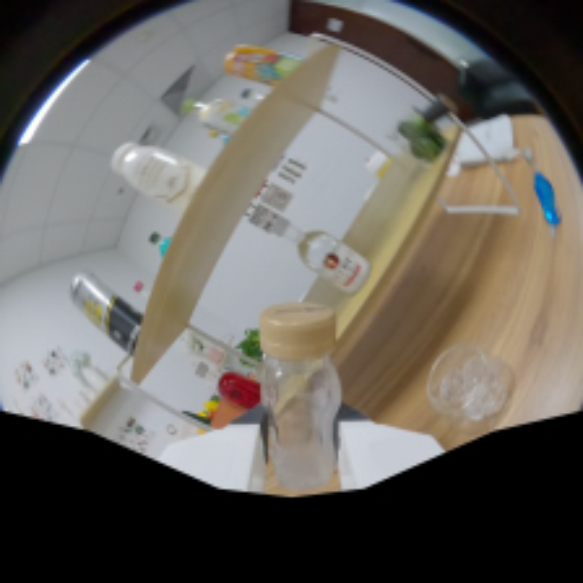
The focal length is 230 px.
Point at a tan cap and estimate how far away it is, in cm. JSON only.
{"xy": [287, 331], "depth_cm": 8.6}
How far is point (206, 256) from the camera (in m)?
0.282
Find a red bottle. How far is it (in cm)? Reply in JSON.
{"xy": [232, 386], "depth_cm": 23.7}
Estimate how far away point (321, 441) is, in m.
0.100
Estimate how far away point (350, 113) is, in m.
1.649
